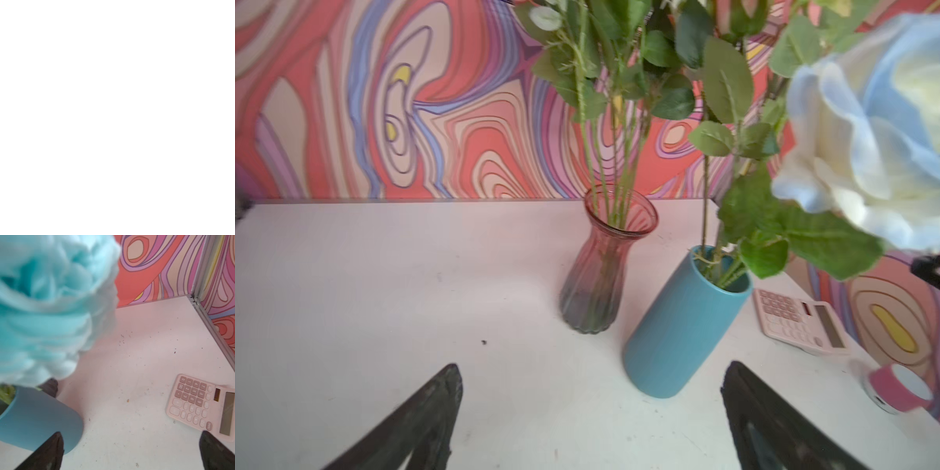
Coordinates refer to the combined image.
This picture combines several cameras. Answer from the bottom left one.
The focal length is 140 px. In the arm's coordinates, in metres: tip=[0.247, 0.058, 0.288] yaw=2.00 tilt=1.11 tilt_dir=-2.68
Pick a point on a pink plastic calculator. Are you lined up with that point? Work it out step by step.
Pink plastic calculator: pixel (205, 407)
Where the gripper would land if lowered vertically: (139, 463)
Gap right in the picture ≈ 0.163 m
Gap up in the picture ≈ 0.102 m
Picture right, in the arm's axes = (cos(yaw), sin(yaw)) = (cos(2.00), sin(2.00)) = (-0.416, 0.909)
Picture up, in the arm's axes = (-sin(yaw), cos(yaw)) = (-0.909, -0.416)
Move = gap right × picture right + gap up × picture up = 0.163 × (-0.416, 0.909) + 0.102 × (-0.909, -0.416) = (-0.161, 0.106) m
New position = tip + move = (0.247, 0.058) + (-0.161, 0.106) = (0.086, 0.164) m
Distance to move = √((-0.161)² + 0.106²) = 0.193 m
Lined up (within 0.02 m)? 0.193 ≥ 0.02, so no
